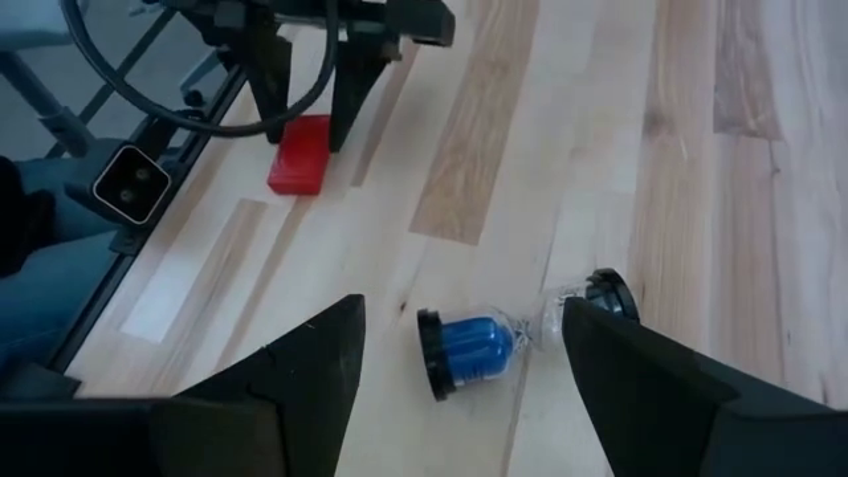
Ignoring left-right and up-down, how far ahead of the fingers along the gripper's pointing direction is the small hourglass @ <510, 341>?
(A) 0.149 metres (B) 0.088 metres
(B) 0.088 metres
For the next grasp on the small hourglass @ <510, 341>, shift left or shift right?
(A) left (B) right
(B) right
Along the gripper frame's vertical axis, how far is the small hourglass @ <510, 341> from where the gripper points?
(A) 0.068 metres down (B) 0.068 metres up
(A) 0.068 metres down
